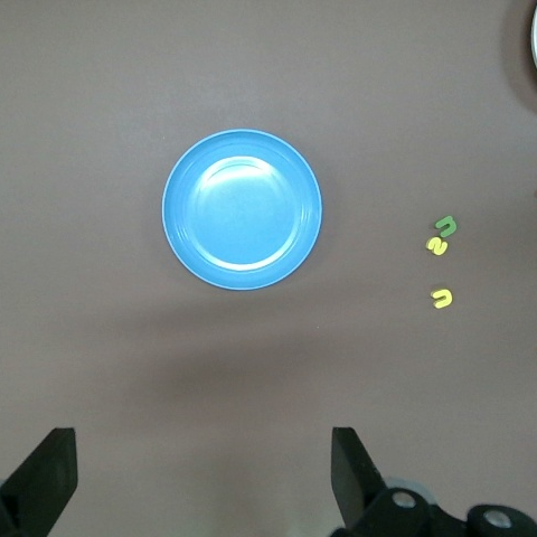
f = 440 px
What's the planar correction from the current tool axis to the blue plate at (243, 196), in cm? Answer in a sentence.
Go 2.3 centimeters to the right and 12.6 centimeters up.
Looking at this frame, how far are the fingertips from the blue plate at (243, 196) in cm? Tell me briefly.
roughly 42.0 centimeters
